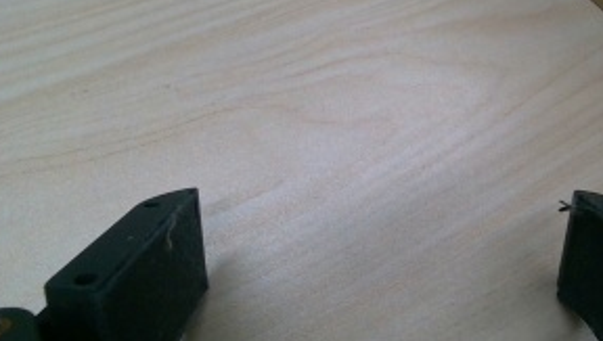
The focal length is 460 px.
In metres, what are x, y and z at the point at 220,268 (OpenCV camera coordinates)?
(-0.018, 0.022, 0.104)

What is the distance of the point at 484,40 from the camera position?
0.134m

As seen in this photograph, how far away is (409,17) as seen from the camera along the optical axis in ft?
0.464

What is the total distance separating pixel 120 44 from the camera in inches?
5.72

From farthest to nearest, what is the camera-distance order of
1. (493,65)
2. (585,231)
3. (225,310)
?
(493,65) > (225,310) > (585,231)

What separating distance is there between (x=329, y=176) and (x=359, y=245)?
2.0 centimetres

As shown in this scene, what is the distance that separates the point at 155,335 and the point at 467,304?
6.3 centimetres

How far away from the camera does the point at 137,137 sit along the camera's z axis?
4.97 inches

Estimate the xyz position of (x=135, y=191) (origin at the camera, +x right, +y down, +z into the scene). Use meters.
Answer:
(-0.041, 0.005, 0.117)

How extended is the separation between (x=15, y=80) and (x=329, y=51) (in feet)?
0.300

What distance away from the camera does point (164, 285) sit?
0.077 metres

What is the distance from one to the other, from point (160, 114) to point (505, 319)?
0.102 meters

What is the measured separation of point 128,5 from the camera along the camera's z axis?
15.5 centimetres

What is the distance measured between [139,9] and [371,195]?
0.326ft

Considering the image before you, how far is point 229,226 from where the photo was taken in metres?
0.110

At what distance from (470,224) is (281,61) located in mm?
71

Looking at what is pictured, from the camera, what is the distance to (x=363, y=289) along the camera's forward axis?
9.9 cm

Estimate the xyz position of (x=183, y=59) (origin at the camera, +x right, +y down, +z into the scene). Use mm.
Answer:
(-34, -33, 140)

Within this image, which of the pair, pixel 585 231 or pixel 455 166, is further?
pixel 455 166

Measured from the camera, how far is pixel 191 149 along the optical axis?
0.123 m

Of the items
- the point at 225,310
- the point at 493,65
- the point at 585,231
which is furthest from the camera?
the point at 493,65

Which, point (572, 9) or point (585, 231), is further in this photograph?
point (572, 9)

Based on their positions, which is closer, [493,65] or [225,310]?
[225,310]
